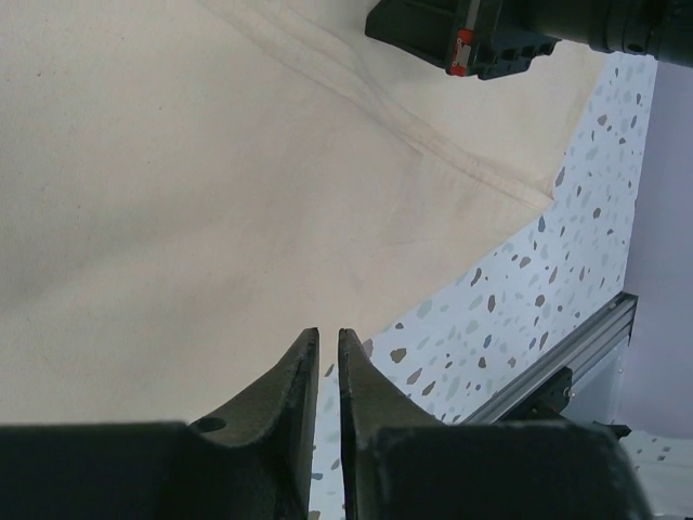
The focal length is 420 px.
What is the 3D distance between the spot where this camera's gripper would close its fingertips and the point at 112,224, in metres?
0.135

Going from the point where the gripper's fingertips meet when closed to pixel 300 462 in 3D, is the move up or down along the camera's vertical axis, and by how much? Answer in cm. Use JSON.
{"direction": "down", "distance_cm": 1.9}

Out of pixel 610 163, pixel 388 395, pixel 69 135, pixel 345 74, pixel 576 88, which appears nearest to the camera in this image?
pixel 388 395

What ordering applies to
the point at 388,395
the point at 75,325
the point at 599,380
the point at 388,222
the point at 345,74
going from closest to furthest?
the point at 388,395, the point at 75,325, the point at 345,74, the point at 388,222, the point at 599,380

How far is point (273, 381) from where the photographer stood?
95 mm

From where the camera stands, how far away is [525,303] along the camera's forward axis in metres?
0.480

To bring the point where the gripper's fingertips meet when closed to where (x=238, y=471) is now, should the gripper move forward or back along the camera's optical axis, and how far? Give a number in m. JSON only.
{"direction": "back", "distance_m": 0.102}

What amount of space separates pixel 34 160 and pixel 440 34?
0.204 m

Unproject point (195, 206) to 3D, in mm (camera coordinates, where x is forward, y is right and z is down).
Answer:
(230, -86, -31)

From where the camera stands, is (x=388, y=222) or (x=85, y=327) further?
(x=388, y=222)

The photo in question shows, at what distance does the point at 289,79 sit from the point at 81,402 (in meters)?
0.211

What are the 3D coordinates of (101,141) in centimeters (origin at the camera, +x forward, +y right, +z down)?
(19.7, -11.9, -5.8)

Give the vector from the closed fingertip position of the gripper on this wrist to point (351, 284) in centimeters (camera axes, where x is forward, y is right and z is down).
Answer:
(16.5, 0.7, -0.9)

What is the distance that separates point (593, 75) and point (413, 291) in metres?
0.303

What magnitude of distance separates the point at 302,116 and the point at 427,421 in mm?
220

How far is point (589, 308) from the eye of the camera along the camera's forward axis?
59.4 centimetres

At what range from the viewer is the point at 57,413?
21.8 cm

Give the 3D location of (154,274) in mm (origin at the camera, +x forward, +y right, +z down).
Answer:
(228, -108, 6)

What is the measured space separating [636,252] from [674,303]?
9.2cm

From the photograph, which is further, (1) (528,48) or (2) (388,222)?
(2) (388,222)

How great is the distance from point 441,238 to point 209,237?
197mm

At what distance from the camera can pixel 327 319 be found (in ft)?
1.014

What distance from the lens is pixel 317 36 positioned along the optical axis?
244 millimetres

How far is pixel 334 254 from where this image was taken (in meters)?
0.296

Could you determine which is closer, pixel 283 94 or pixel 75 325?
pixel 75 325

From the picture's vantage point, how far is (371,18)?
0.826 ft

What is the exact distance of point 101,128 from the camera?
0.641ft
